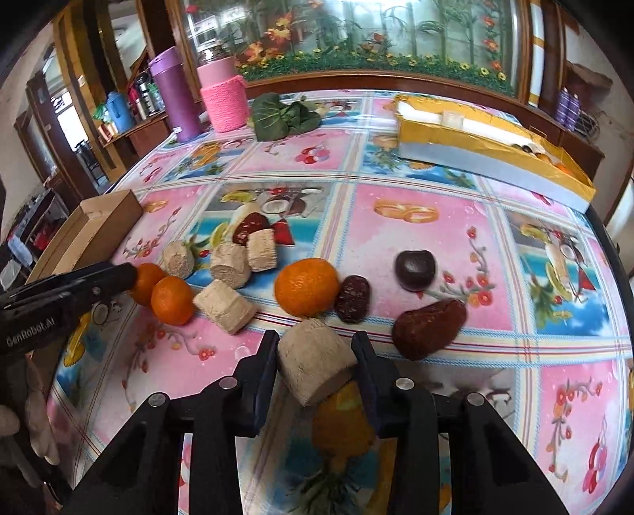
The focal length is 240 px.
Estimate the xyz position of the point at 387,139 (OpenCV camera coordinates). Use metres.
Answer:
(0.097, -0.174, 0.273)

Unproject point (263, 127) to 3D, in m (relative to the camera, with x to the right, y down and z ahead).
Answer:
(-0.072, -0.212, 0.303)

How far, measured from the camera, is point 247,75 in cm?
96.5

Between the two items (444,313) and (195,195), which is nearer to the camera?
(444,313)

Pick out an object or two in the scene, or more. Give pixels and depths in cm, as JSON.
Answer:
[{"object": "beige cylinder", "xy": [315, 367], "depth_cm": 9.4}, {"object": "tablecloth", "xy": [416, 238], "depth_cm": 16.7}]

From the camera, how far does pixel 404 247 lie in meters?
0.163

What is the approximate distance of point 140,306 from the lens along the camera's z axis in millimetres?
163

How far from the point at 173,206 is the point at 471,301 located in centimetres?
30.2

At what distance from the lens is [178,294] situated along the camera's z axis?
0.139 metres

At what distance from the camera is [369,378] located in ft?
0.265

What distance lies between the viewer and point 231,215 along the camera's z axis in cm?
21.2

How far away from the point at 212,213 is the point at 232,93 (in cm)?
28.0

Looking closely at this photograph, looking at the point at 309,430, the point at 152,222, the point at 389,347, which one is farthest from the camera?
the point at 152,222

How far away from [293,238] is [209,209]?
10.7cm

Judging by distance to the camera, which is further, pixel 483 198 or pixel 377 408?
pixel 483 198

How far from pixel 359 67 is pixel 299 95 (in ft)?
2.634

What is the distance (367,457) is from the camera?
0.297 ft

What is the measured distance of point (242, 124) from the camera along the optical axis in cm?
38.2
